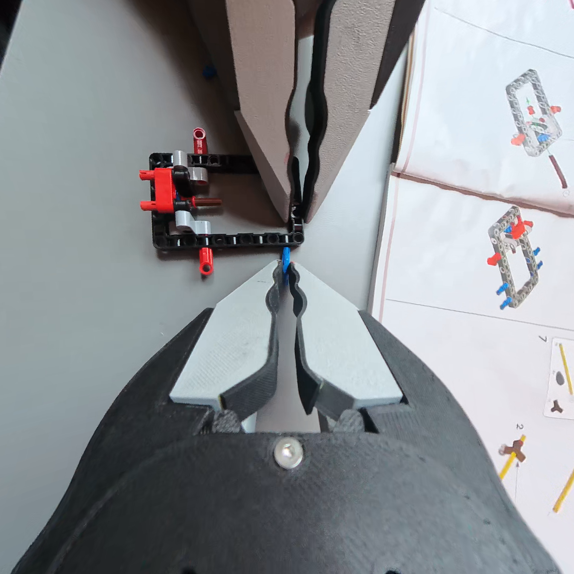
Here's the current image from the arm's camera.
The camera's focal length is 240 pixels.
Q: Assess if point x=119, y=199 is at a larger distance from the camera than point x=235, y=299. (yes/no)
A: yes
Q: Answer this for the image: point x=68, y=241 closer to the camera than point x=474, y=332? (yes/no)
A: yes
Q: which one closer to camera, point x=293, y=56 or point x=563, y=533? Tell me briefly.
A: point x=293, y=56
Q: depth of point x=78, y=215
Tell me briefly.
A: It's about 14.2 centimeters away.
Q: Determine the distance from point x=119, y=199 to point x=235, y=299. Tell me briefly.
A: Best guess: 10.7 centimeters.
